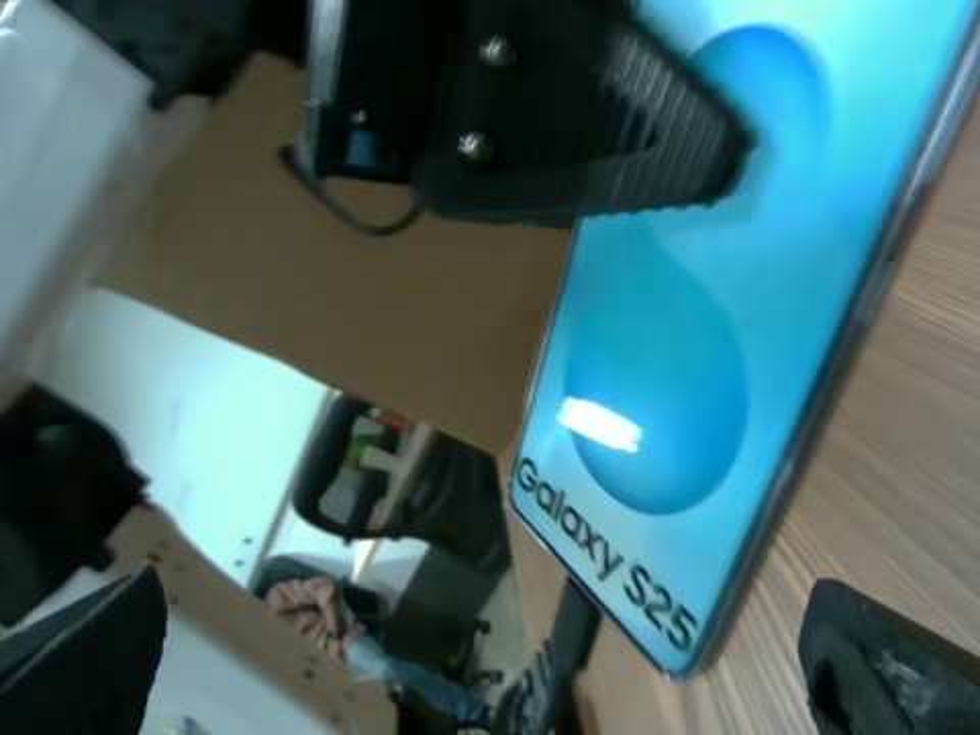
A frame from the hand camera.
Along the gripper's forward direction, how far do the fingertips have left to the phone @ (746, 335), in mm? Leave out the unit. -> 30
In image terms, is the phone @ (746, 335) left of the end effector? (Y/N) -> N
